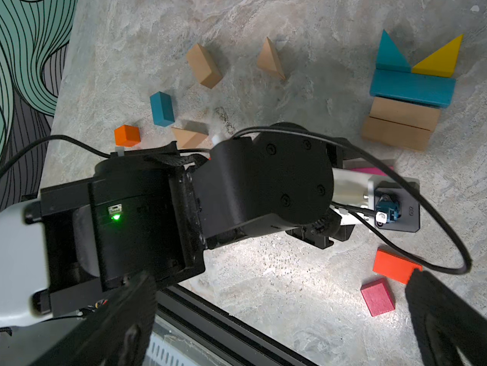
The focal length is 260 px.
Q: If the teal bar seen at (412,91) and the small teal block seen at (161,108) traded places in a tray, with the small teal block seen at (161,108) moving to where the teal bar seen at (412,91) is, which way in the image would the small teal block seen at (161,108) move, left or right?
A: right
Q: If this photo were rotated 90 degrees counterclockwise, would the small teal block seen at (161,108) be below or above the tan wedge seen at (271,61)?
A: below
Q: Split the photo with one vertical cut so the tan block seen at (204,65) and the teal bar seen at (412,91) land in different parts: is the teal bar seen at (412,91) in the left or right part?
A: right
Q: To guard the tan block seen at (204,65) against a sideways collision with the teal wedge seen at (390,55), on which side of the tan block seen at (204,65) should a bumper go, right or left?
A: right
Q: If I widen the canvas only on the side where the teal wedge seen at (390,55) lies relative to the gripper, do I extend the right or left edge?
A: right
